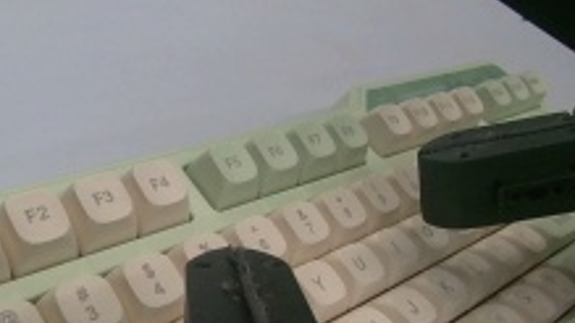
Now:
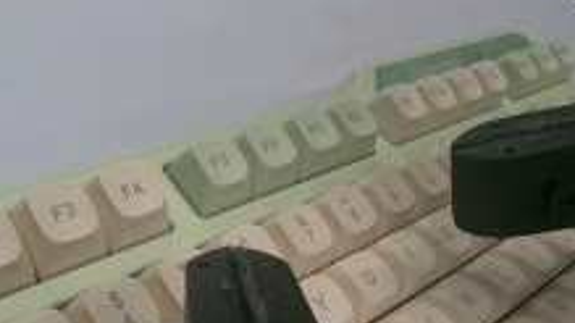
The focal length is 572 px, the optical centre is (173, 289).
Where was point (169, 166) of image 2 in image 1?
[188, 167]
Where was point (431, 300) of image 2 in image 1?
[414, 286]
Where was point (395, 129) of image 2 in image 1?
[383, 143]
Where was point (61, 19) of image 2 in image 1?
[85, 41]
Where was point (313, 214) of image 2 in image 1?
[312, 209]
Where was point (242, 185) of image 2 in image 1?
[252, 183]
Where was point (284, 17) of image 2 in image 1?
[285, 45]
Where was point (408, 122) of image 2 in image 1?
[395, 137]
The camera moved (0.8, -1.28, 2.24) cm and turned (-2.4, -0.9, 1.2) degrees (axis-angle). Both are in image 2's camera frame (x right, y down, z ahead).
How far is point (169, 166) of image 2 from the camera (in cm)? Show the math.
Same point in image 1: (188, 167)
Lens distortion: small
Corrected for the turn = (188, 167) rotated by (2.4, 0.9, -1.2) degrees = (194, 141)
Shift in x = 194 - 169 = 25 px
Pixels from centre = 194 - 173 = 21 px
Depth = (focal length * move right - pixels from centre * move ahead) / shift = (572 * 0.8 - 21 * 2.24) / 25 = (457.6 - 47.04) / 25 = 410.56 / 25 = 16.4 cm
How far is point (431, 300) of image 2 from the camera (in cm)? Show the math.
Same point in image 1: (414, 286)
Lens distortion: small
Corrected for the turn = (414, 286) rotated by (2.4, 0.9, -1.2) degrees = (425, 257)
Shift in y = 257 - 300 = -43 px
Pixels from centre = 257 - 289 = -32 px
Depth = (focal length * move down - pixels from centre * move ahead) / shift = (572 * (-1.28) - (-32) * 2.24) / (-43) = (-732.16 - (-71.68)) / (-43) = -660.48 / (-43) = 15.4 cm
